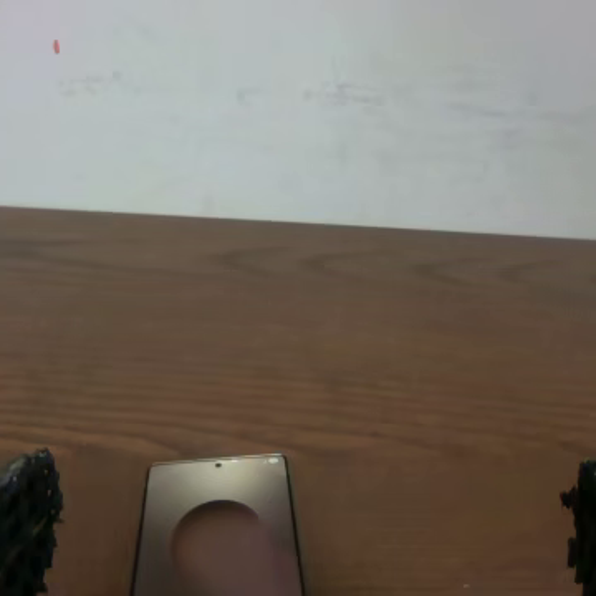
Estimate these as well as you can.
Which way is the phone at [219, 537] from the gripper, left or right?
Answer:
left
I need the approach-axis distance from the fingertips to the phone at [219, 537]. I need it in millimetres. A rough figure will do.
Answer:
117 mm
